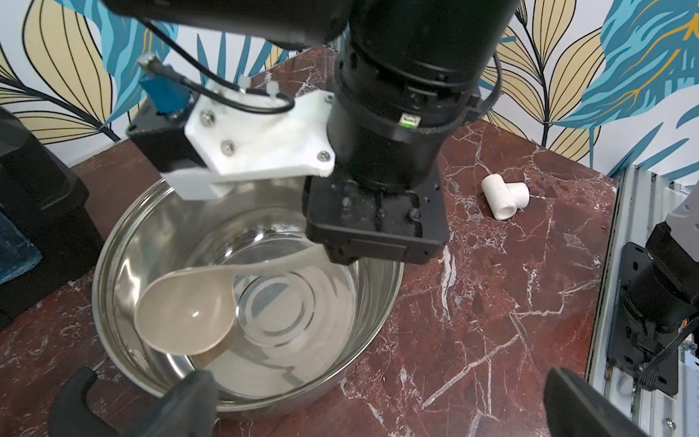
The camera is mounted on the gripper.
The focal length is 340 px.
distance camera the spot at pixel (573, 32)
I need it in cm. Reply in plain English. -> The camera sees the spot at pixel (573, 32) at a depth of 54.6 cm.
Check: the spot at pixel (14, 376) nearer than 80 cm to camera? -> yes
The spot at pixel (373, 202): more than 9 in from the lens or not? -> no
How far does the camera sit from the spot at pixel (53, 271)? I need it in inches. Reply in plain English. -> The spot at pixel (53, 271) is at a depth of 15.5 in.
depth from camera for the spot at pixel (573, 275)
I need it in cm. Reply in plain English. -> The distance from the camera to the spot at pixel (573, 275) is 45.9 cm.
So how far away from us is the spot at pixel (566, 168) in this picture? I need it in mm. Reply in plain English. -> The depth of the spot at pixel (566, 168) is 598 mm.
